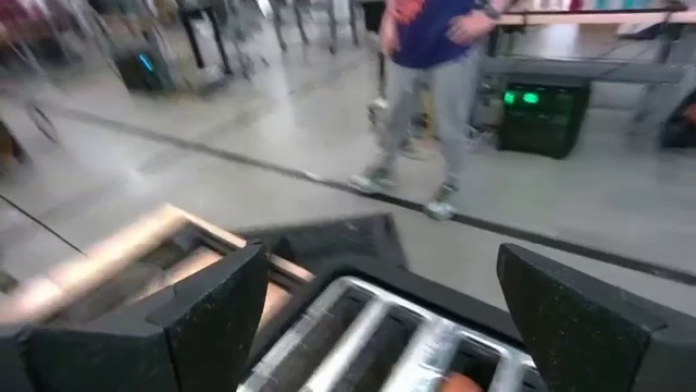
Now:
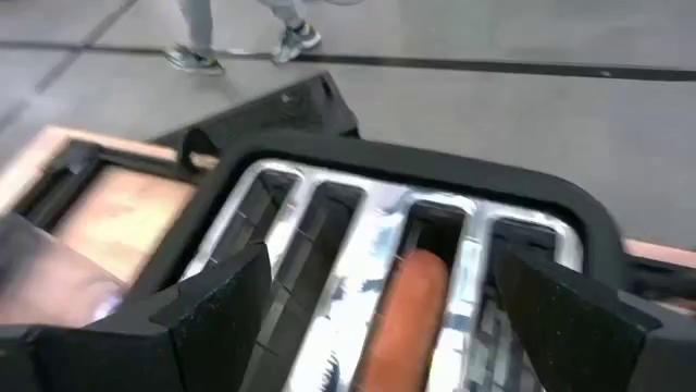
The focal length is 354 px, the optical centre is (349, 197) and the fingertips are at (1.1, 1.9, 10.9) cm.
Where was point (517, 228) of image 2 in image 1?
[542, 380]
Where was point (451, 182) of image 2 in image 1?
[494, 329]
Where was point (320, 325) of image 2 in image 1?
out of view
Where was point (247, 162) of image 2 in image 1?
[335, 276]
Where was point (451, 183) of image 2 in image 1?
[494, 329]
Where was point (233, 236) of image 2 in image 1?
[320, 331]
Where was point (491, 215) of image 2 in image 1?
[521, 363]
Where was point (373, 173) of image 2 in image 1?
[434, 307]
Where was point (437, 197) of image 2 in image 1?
[480, 337]
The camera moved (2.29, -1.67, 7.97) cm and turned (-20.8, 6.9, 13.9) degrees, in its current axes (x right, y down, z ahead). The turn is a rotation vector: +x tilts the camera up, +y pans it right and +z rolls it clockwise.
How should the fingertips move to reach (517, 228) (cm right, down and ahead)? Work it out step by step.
Match in image 1: (542, 380)
Lens distortion: small
With the camera's turn undone = (542, 380) rotated by (20.8, -6.9, -13.9) degrees = (495, 195)
Shift in y = 195 − 228 = -33 px
Pixels from centre = 195 − 197 = -2 px
Depth = (focal length × move down − pixels from centre × move ahead) / shift = (354 × (-1.67) − (-2) × 7.97) / (-33) = (-591.18 − (-15.94)) / (-33) = -575.24 / (-33) = 17.4 cm
Right of the camera = (x − centre x) × depth / focal length = (517 − 349) × 17.4 / 354 = 8.3 cm
Down from the camera = (y − centre y) × depth / focal length = (228 − 197) × 17.4 / 354 = 1.5 cm
Offset = (right, down, depth) − fingertips = (8.3, 1.5, 17.4) − (1.1, 1.9, 10.9) = (7.2, -0.4, 6.5) cm
Is that point where the fingertips would close? no
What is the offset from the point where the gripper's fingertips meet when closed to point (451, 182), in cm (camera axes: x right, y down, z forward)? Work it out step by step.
Match in image 1: (494, 329)
Lens distortion: small
With the camera's turn undone = (494, 329) rotated by (20.8, -6.9, -13.9) degrees = (451, 164)
Shift in y = 164 − 182 = -18 px
Pixels from centre = 164 − 197 = -33 px
Depth = (focal length × move down − pixels from centre × move ahead) / shift = (354 × (-1.67) − (-33) × 7.97) / (-18) = (-591.18 − (-263.01)) / (-18) = -328.17 / (-18) = 18.2 cm
Right of the camera = (x − centre x) × depth / focal length = (451 − 349) × 18.2 / 354 = 5.2 cm
Down from the camera = (y − centre y) × depth / focal length = (182 − 197) × 18.2 / 354 = -0.8 cm
Offset = (right, down, depth) − fingertips = (5.2, -0.8, 18.2) − (1.1, 1.9, 10.9) = (4.1, -2.7, 7.3) cm
Is that point where the fingertips would close? no
